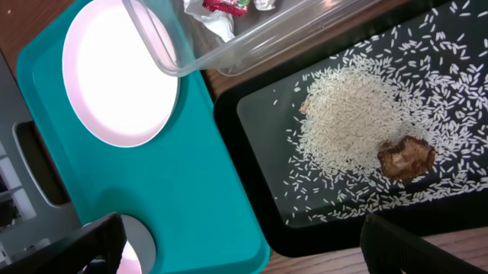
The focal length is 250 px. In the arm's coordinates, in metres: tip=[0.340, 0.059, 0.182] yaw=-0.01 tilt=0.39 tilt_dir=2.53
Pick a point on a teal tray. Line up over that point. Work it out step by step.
Teal tray: pixel (166, 182)
Where the gripper would land: (297, 134)
Error right in the image ≈ -0.174 m
Error up in the image ≈ -0.082 m
Image right, in the arm's axes = (cos(yaw), sin(yaw)) = (cos(-0.01), sin(-0.01)) = (1.000, -0.010)
Image up, in the arm's axes = (-sin(yaw), cos(yaw)) = (0.010, 1.000)
Move = error right × image right + error up × image up = -0.174 × (1.000, -0.010) + (-0.082) × (0.010, 1.000) = (-0.175, -0.080) m
Goal = tip + move = (0.340, 0.059) + (-0.175, -0.080) = (0.165, -0.021) m
Length of the move = √((-0.175)² + (-0.080)²) = 0.192 m
Already lined up (within 0.02 m)? 0.192 ≥ 0.02, so no
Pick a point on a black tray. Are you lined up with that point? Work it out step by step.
Black tray: pixel (454, 213)
Where the gripper would land: (297, 134)
Error right in the image ≈ 0.152 m
Error up in the image ≈ -0.065 m
Image right, in the arm's axes = (cos(yaw), sin(yaw)) = (cos(-0.01), sin(-0.01)) = (1.000, -0.010)
Image up, in the arm's axes = (-sin(yaw), cos(yaw)) = (0.010, 1.000)
Move = error right × image right + error up × image up = 0.152 × (1.000, -0.010) + (-0.065) × (0.010, 1.000) = (0.151, -0.067) m
Goal = tip + move = (0.340, 0.059) + (0.151, -0.067) = (0.491, -0.008) m
Length of the move = √(0.151² + (-0.067)²) = 0.165 m
Lined up (within 0.02 m)? 0.165 ≥ 0.02, so no
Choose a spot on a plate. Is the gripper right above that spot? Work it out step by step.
Plate: pixel (123, 93)
Where the gripper would land: (297, 134)
Error right in the image ≈ -0.233 m
Error up in the image ≈ 0.039 m
Image right, in the arm's axes = (cos(yaw), sin(yaw)) = (cos(-0.01), sin(-0.01)) = (1.000, -0.010)
Image up, in the arm's axes = (-sin(yaw), cos(yaw)) = (0.010, 1.000)
Move = error right × image right + error up × image up = -0.233 × (1.000, -0.010) + 0.039 × (0.010, 1.000) = (-0.233, 0.041) m
Goal = tip + move = (0.340, 0.059) + (-0.233, 0.041) = (0.107, 0.100) m
Length of the move = √((-0.233)² + 0.041²) = 0.237 m
Lined up (within 0.02 m)? 0.237 ≥ 0.02, so no
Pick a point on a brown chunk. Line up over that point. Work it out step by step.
Brown chunk: pixel (407, 159)
Where the gripper would land: (297, 134)
Error right in the image ≈ 0.100 m
Error up in the image ≈ -0.011 m
Image right, in the arm's axes = (cos(yaw), sin(yaw)) = (cos(-0.01), sin(-0.01)) = (1.000, -0.010)
Image up, in the arm's axes = (-sin(yaw), cos(yaw)) = (0.010, 1.000)
Move = error right × image right + error up × image up = 0.100 × (1.000, -0.010) + (-0.011) × (0.010, 1.000) = (0.100, -0.012) m
Goal = tip + move = (0.340, 0.059) + (0.100, -0.012) = (0.440, 0.047) m
Length of the move = √(0.100² + (-0.012)²) = 0.101 m
Already lined up (within 0.02 m)? 0.101 ≥ 0.02, so no
